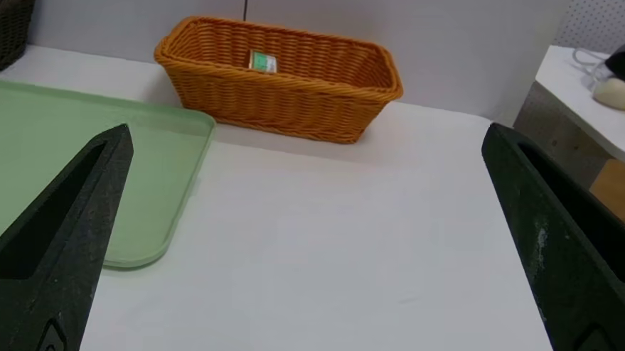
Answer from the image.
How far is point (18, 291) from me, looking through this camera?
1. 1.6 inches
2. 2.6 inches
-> 2
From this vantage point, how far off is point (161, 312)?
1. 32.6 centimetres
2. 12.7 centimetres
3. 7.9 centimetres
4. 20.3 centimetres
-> 1
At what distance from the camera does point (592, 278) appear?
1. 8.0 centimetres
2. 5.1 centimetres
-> 1
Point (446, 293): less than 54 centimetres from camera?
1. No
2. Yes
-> 2
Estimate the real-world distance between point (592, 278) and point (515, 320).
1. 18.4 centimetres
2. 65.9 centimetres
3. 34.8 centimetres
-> 3
